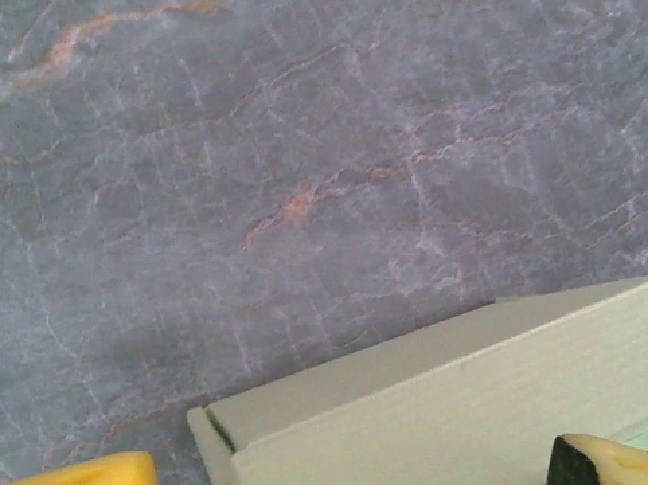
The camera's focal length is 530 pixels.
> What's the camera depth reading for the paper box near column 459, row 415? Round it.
0.12 m
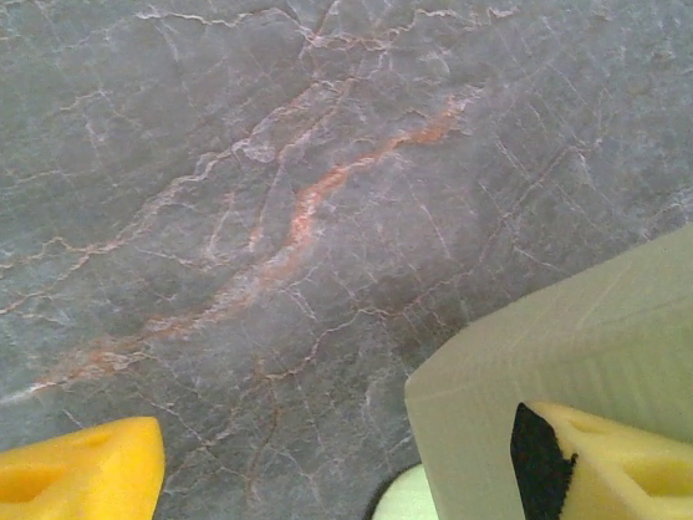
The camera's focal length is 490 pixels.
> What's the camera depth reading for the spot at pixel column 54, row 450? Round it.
0.07 m
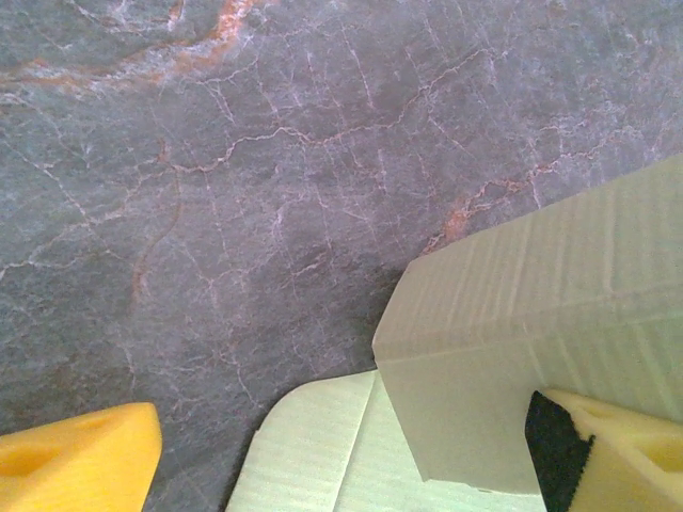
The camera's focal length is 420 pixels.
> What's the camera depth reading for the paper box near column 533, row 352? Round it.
0.09 m
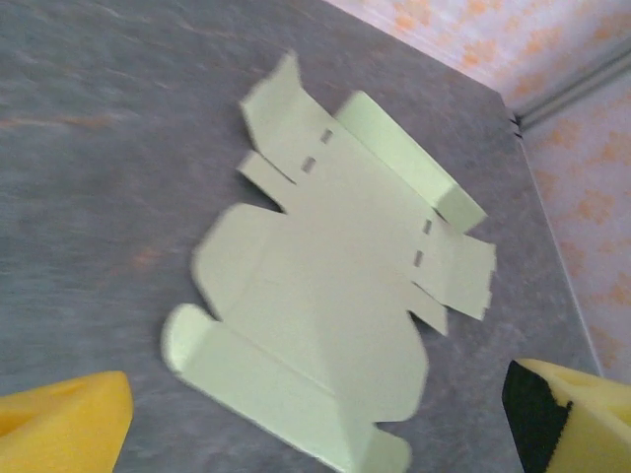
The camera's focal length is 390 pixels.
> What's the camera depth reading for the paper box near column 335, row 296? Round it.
0.32 m
